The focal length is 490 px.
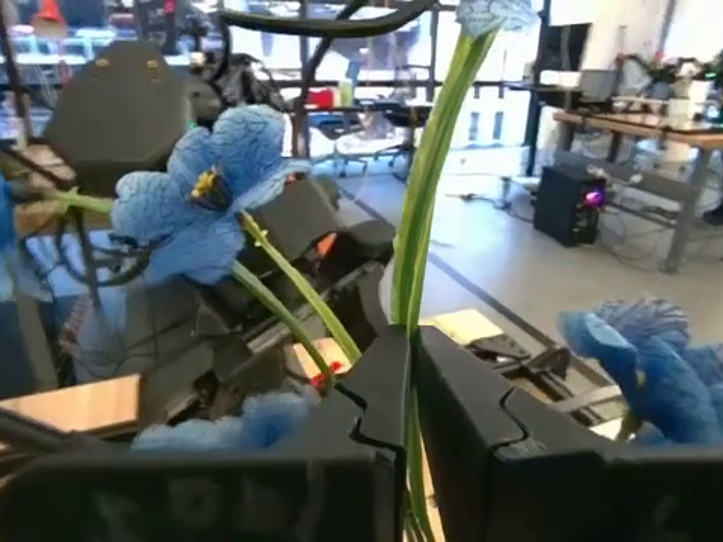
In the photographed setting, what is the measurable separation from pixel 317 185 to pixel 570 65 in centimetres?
414.6

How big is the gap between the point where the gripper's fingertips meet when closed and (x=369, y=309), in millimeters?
190

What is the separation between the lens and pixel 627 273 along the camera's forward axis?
9.711 feet

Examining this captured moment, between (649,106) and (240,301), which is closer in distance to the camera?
(240,301)

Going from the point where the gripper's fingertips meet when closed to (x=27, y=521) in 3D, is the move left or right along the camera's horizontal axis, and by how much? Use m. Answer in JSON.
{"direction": "left", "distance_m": 0.038}

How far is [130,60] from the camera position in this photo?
23.4cm

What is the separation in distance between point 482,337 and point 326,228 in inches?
19.78

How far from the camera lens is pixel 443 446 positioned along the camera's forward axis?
78 millimetres

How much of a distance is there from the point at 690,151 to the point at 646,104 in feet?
1.50

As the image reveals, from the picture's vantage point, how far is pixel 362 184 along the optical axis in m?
4.61

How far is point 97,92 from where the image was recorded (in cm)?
22.6

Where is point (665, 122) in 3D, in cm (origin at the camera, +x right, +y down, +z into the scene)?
(188.2, -92.0, 294.9)

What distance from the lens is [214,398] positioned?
244 millimetres

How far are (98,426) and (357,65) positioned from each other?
455.9 cm

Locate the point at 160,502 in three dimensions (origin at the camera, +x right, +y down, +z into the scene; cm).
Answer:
(-1.4, 1.6, 3.5)

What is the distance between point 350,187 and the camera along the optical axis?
4.57m

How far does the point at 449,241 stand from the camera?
136.68 inches

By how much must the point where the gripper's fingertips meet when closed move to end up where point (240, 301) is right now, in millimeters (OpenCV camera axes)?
(-77, -1, 150)

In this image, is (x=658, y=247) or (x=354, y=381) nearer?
(x=354, y=381)

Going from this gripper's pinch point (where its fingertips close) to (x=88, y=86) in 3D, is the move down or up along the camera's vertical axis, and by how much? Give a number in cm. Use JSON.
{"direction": "up", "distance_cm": 10.3}

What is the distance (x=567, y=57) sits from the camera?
146.34 inches

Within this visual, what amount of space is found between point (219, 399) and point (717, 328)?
9.297ft

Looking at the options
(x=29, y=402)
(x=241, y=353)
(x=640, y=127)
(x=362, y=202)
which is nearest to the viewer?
(x=241, y=353)

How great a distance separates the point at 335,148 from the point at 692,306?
3.18m

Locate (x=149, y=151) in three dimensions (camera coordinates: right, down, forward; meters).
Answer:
(-0.092, -0.052, 0.216)

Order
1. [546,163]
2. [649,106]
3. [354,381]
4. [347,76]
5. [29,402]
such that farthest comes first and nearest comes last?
[347,76], [546,163], [649,106], [29,402], [354,381]

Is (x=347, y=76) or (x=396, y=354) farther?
(x=347, y=76)
